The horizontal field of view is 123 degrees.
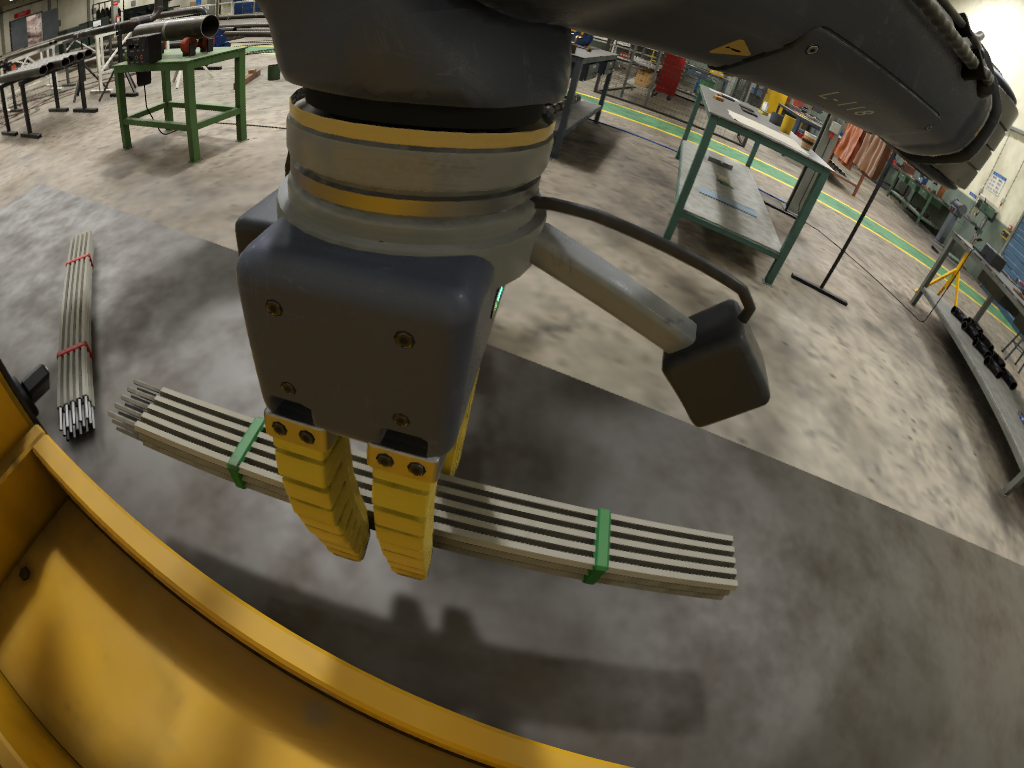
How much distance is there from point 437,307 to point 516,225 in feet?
0.105

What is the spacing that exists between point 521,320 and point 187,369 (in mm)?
1604

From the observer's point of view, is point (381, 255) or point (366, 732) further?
point (366, 732)

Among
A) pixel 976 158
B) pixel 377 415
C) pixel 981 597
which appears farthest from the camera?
pixel 981 597

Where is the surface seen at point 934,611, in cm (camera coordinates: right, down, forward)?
(40.9, 22.0, 29.7)

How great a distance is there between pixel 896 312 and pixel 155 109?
21.221 ft

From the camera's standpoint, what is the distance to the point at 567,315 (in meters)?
1.982

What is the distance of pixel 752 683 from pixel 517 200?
0.325 metres

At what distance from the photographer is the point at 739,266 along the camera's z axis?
2781 mm

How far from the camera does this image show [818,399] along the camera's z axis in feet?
6.430

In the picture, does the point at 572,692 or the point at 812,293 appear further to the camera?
the point at 812,293

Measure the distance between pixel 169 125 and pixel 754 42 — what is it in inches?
149.06

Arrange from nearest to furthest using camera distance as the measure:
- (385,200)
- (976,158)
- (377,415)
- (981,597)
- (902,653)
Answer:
(385,200) < (377,415) < (976,158) < (902,653) < (981,597)

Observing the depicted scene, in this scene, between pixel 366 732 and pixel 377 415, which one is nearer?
pixel 377 415

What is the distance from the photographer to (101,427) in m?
0.280

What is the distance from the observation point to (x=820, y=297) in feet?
9.226

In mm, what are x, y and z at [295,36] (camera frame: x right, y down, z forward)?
(-39, -63, 64)

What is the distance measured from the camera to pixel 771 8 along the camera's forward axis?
0.232 ft

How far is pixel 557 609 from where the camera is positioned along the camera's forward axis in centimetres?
27.3

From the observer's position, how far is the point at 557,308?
78.86 inches

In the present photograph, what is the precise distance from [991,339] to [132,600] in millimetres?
7234

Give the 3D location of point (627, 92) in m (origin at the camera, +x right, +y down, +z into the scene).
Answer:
(2.128, -5.370, 7.522)

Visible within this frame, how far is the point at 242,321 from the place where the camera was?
392mm
